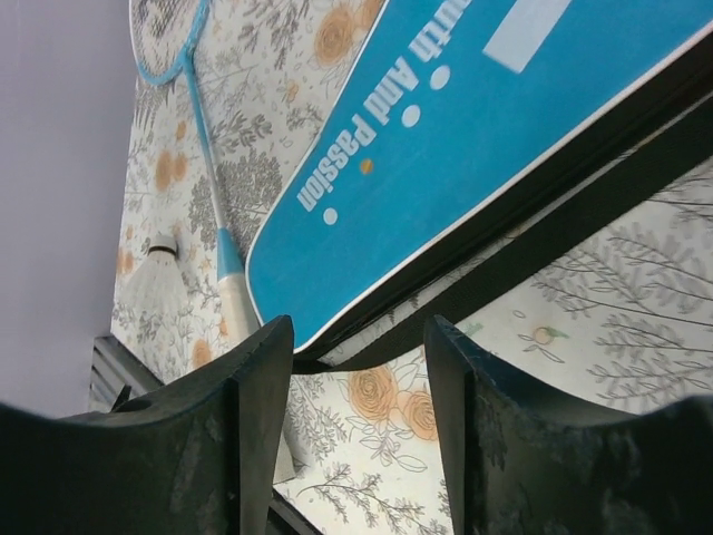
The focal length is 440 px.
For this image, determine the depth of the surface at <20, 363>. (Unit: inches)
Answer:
23in
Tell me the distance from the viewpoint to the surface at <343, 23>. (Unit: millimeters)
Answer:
293mm
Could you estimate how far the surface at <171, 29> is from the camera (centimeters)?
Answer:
48cm
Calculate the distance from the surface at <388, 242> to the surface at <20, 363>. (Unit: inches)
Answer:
24in
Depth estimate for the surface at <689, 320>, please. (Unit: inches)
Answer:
6in
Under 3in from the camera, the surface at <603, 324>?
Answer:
no
